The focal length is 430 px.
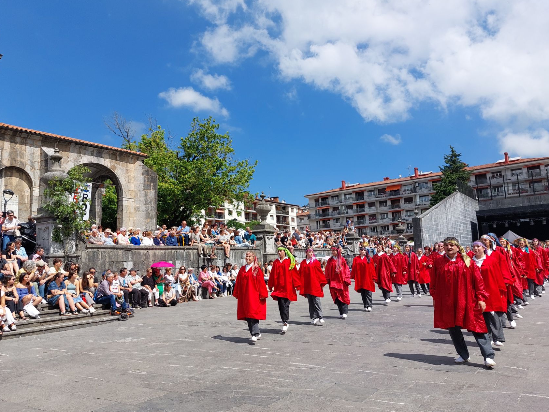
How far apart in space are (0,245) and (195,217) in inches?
934

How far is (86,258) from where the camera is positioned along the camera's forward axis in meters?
14.0

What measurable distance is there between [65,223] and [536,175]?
48391 millimetres

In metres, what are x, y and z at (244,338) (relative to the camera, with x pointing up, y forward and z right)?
(-2.53, 8.13, -0.57)

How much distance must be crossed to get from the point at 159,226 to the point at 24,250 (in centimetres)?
2069

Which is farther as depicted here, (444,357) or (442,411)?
(444,357)

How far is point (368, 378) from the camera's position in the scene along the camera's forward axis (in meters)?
5.15

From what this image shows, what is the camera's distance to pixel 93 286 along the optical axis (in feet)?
41.7

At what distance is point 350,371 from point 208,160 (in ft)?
101

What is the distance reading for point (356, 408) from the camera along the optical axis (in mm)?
4129

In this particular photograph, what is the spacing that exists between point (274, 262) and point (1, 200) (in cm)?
1565

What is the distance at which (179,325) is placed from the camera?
10.1m

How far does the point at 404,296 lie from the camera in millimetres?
16226

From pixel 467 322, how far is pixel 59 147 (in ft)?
67.3

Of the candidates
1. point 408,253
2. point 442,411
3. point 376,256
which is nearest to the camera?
point 442,411

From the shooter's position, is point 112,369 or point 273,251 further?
point 273,251

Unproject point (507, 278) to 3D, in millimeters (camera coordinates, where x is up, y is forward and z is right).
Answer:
(-1328, 7833, 4267)

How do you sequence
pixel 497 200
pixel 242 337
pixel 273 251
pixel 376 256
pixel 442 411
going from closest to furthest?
pixel 442 411 → pixel 242 337 → pixel 376 256 → pixel 273 251 → pixel 497 200

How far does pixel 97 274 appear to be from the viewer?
14.5 m

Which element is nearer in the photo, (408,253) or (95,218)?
(408,253)

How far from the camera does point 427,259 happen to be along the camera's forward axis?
15.5 meters

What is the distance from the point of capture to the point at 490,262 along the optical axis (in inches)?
256

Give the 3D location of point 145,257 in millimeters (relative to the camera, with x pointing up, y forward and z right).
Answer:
(-1966, 16437, -4960)
